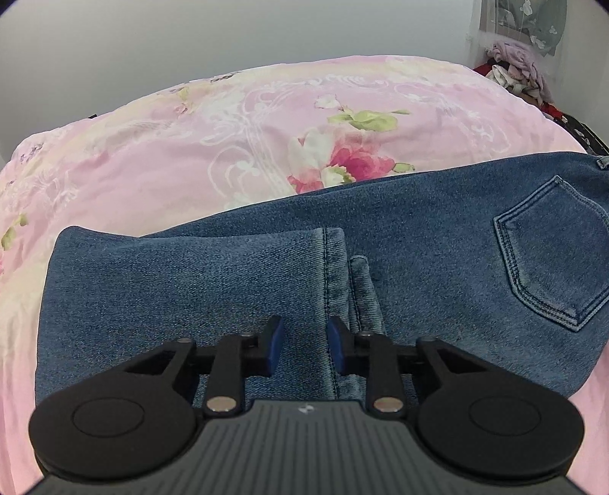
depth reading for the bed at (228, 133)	317 mm
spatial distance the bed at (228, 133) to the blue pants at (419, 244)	256 mm
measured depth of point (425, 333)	154 mm
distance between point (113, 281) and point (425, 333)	199 mm
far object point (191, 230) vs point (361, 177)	Point (361, 177)
